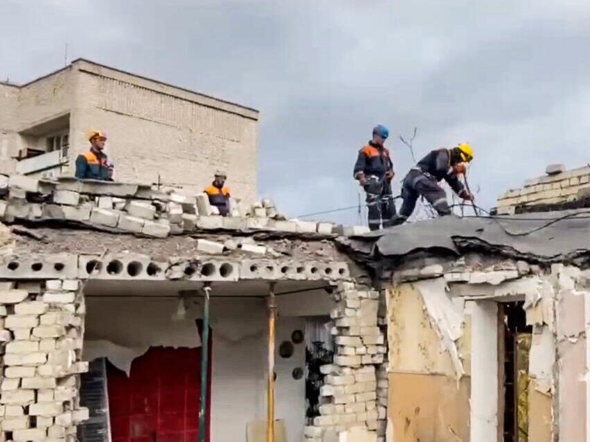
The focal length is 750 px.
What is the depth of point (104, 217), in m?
6.656
